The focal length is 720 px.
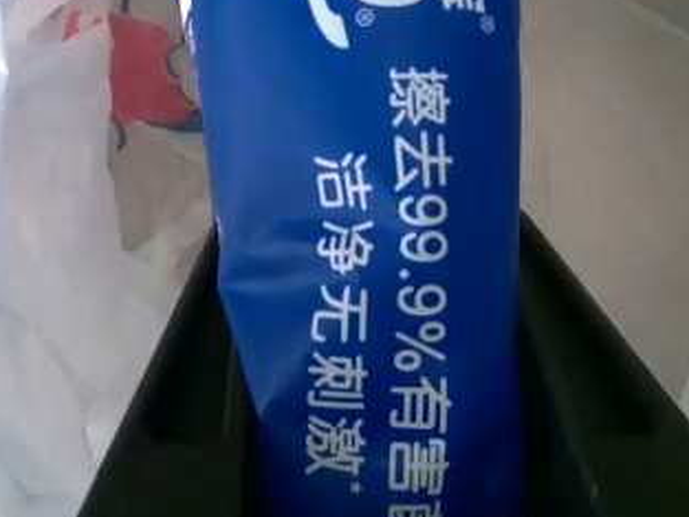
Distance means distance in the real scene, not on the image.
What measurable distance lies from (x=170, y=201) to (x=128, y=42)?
48 millimetres

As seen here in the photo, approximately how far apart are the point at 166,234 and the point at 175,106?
39mm

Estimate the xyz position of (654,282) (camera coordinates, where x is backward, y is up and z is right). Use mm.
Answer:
(-207, -7, 87)

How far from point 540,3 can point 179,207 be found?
12.4 centimetres

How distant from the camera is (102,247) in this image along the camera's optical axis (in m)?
0.191

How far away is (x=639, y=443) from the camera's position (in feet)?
0.264

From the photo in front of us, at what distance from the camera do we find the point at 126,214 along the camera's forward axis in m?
0.206

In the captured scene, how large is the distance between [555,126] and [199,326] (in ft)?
0.497

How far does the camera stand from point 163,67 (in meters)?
0.213

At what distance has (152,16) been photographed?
0.693 ft

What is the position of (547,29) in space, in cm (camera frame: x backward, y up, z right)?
(-21.7, 6.8, 6.0)

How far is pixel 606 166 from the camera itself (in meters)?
0.212

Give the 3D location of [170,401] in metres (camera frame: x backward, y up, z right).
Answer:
(-0.092, -0.018, -0.022)

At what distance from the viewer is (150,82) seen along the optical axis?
0.696ft

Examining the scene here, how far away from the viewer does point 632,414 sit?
86 mm

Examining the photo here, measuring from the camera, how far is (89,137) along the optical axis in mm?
197

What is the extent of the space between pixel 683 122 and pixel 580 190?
3.6 cm
